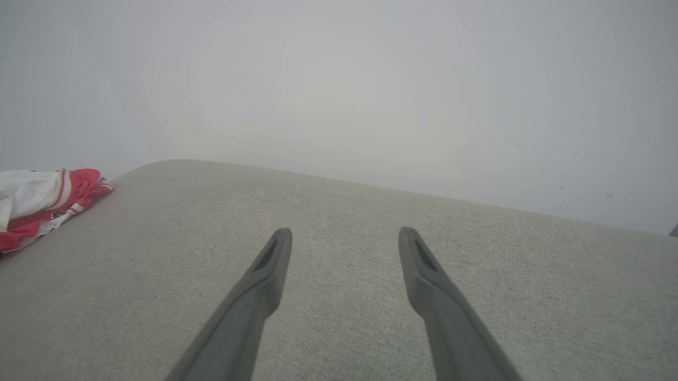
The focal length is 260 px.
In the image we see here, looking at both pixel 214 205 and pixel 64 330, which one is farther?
pixel 214 205

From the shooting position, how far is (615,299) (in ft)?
0.64

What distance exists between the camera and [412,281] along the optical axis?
0.08 m

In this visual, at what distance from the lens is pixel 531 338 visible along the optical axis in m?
0.17

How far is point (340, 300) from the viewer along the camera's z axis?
0.21m

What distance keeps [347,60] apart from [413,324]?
1.330ft

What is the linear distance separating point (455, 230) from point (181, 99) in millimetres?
703

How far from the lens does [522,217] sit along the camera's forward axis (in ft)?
0.99

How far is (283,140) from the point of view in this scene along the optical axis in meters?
0.59

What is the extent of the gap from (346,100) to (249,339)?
0.46 m

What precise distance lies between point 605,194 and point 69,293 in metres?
0.72

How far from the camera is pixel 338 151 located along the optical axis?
1.805 ft

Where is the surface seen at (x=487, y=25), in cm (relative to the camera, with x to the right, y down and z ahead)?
(20.0, -22.1, 34.3)

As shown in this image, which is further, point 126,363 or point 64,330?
point 64,330

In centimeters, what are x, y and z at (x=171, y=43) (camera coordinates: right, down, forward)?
(-37.0, -32.8, 57.3)

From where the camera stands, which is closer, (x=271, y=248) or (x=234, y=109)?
(x=271, y=248)

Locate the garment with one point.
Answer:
(32,201)

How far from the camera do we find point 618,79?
31.7 cm
